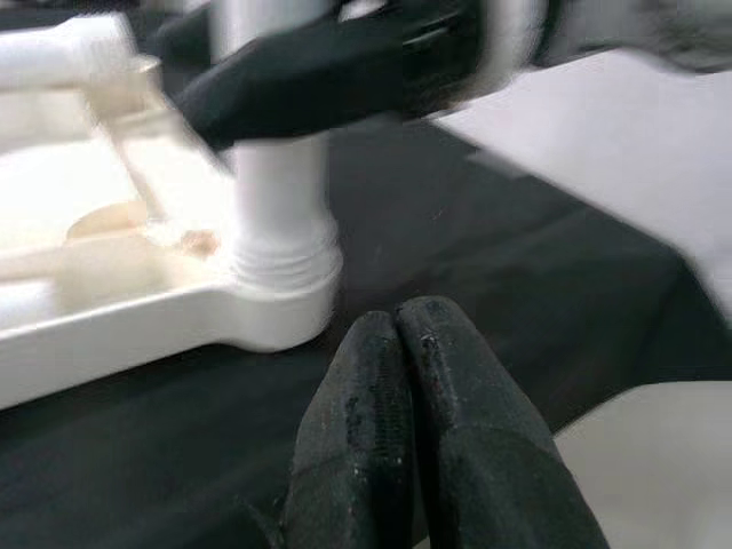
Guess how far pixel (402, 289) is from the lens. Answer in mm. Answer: 282 mm from the camera.
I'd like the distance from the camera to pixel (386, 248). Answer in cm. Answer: Close to 31.7 cm.
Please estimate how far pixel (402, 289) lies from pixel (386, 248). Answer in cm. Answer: Just about 4.6 cm.
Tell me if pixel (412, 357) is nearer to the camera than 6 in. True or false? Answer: True.
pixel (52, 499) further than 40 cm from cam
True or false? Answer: False.
